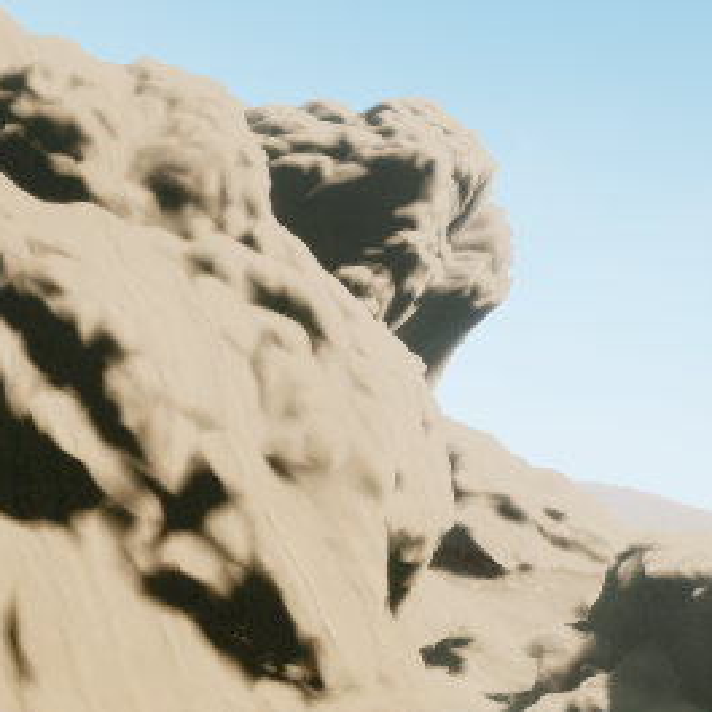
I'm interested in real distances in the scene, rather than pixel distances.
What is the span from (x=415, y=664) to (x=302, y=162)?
30.9 meters

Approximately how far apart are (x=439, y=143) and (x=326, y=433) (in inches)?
1353

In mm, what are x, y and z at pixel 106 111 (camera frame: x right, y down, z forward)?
(-11043, -10721, 39231)

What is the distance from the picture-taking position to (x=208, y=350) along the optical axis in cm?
3135

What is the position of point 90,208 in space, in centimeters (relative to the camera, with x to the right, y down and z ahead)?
(-1074, -588, 3560)

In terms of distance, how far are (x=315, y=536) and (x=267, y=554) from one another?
7.54ft

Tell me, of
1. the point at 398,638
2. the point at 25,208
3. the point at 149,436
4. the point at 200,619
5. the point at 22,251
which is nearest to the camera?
the point at 200,619

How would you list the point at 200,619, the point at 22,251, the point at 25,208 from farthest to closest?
the point at 25,208 > the point at 22,251 > the point at 200,619

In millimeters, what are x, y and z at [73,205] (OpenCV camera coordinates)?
(-11474, -6031, 35877)

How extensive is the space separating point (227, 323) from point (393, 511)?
393 inches

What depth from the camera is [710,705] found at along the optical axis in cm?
6442

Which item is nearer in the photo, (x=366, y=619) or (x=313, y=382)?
(x=366, y=619)

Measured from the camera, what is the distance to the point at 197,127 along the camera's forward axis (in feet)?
136

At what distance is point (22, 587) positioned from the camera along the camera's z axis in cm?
2346

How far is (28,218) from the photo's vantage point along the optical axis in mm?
32460

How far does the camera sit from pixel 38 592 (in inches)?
917

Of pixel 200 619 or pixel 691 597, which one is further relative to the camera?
pixel 691 597

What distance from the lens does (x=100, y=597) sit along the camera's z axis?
24.6 m

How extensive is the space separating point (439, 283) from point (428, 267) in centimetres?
688

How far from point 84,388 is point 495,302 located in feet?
144

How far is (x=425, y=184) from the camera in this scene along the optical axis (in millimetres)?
56540

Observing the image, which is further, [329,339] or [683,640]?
[683,640]

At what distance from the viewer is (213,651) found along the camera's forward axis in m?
25.3
